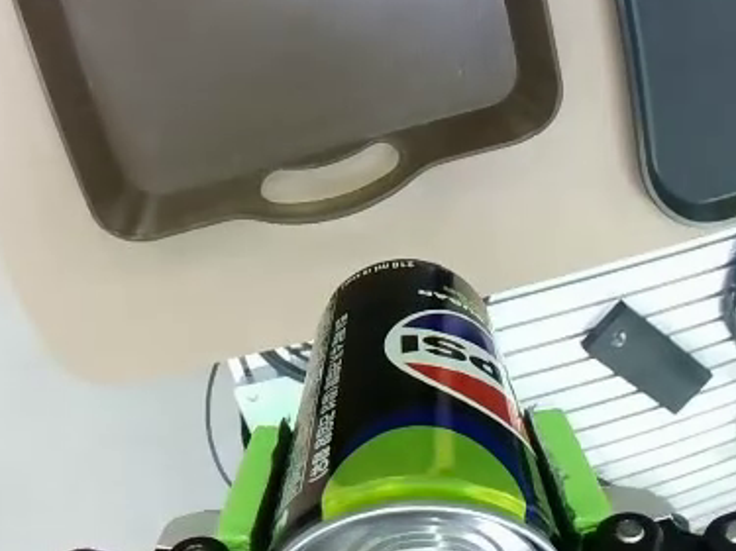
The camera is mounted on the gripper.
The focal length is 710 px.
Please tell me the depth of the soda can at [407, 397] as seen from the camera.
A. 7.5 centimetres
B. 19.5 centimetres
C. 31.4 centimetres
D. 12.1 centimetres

D.

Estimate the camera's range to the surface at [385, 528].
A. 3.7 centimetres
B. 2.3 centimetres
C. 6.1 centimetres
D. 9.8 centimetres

D.

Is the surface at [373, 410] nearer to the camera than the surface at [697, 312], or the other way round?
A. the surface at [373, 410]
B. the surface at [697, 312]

A.

